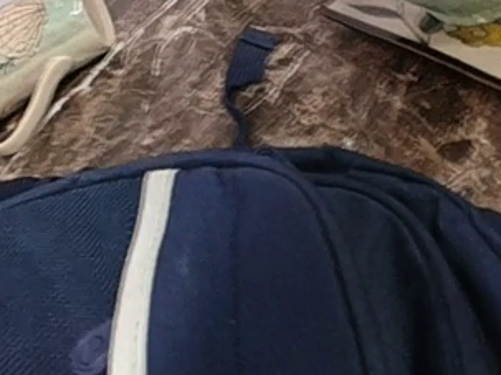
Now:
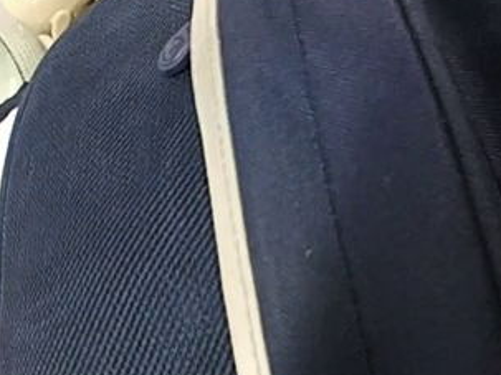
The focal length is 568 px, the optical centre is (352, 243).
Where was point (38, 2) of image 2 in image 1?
out of view
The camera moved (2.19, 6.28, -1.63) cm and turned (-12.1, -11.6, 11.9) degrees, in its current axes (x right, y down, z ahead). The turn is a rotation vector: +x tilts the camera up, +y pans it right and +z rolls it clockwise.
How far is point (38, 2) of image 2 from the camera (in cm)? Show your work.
In image 1: out of view, so can't triangulate
Depth ~ 41.1 cm
